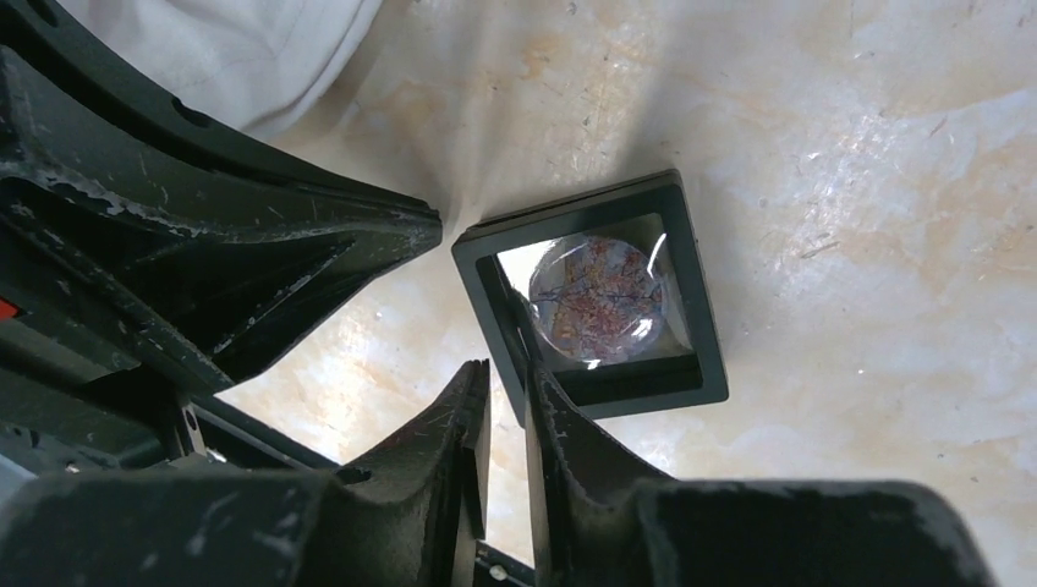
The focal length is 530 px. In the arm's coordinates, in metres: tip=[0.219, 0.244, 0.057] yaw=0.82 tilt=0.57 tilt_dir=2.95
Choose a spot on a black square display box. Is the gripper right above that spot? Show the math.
Black square display box: pixel (581, 265)
Where the gripper would land: (533, 328)
Gap right in the image ≈ 0.014 m
Gap up in the image ≈ 0.023 m
Image right, in the arm's axes = (cos(yaw), sin(yaw)) = (cos(0.82), sin(0.82)) = (0.682, 0.731)
Image up, in the arm's axes = (-sin(yaw), cos(yaw)) = (-0.731, 0.682)
Move = gap right × image right + gap up × image up = 0.014 × (0.682, 0.731) + 0.023 × (-0.731, 0.682) = (-0.007, 0.026) m
Goal = tip + move = (0.219, 0.244) + (-0.007, 0.026) = (0.212, 0.270) m
Length of the move = √((-0.007)² + 0.026²) = 0.027 m
Lined up (within 0.02 m)? 0.027 ≥ 0.02, so no
